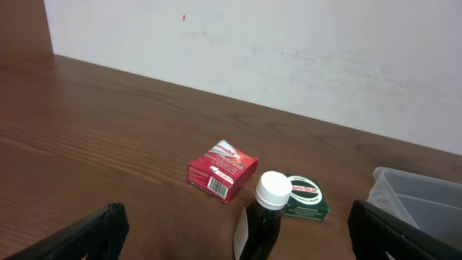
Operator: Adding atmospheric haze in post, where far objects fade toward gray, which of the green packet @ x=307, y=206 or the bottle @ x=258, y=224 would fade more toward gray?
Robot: The green packet
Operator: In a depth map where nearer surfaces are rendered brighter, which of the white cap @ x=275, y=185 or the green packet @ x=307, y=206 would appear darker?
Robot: The green packet
